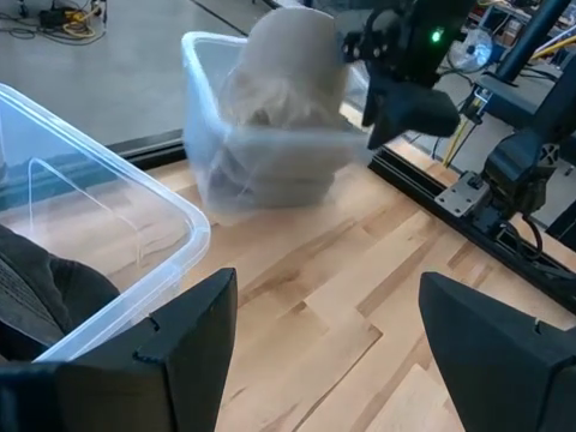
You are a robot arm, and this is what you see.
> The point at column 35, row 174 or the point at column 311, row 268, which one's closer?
point at column 35, row 174
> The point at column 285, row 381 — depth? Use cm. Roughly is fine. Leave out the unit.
39
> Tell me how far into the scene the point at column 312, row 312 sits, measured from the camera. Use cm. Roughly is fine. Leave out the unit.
47
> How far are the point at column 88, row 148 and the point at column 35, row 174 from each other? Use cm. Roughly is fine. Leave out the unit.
8
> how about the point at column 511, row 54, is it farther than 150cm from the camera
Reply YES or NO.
NO.
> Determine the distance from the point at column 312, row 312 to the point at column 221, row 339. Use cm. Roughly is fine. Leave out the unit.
39
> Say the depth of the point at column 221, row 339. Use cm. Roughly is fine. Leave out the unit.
9
